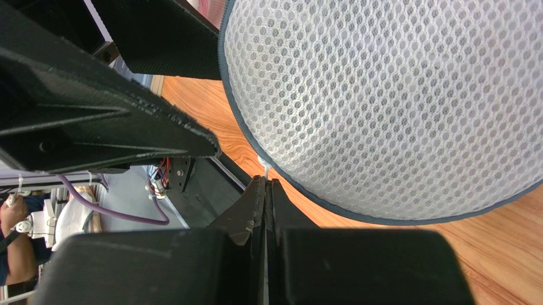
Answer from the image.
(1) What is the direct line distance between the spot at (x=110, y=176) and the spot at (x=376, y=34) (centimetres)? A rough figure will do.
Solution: 77 centimetres
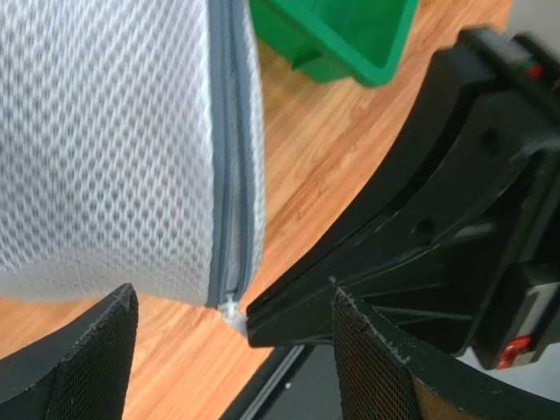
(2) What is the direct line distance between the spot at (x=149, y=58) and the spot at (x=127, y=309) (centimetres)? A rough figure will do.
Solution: 7 centimetres
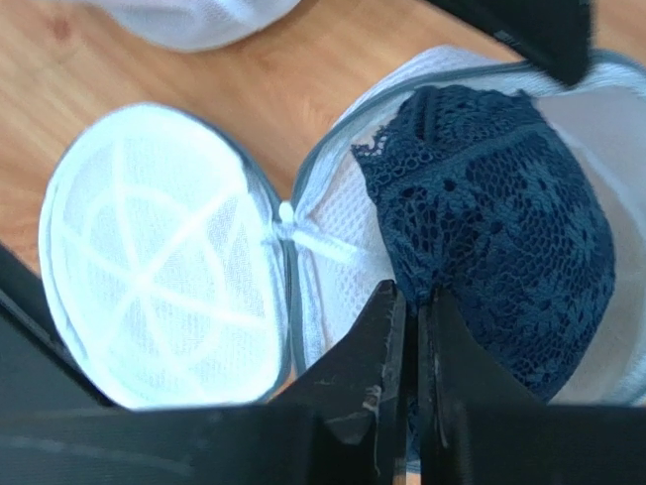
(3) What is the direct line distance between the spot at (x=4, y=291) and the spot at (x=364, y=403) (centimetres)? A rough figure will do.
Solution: 36 centimetres
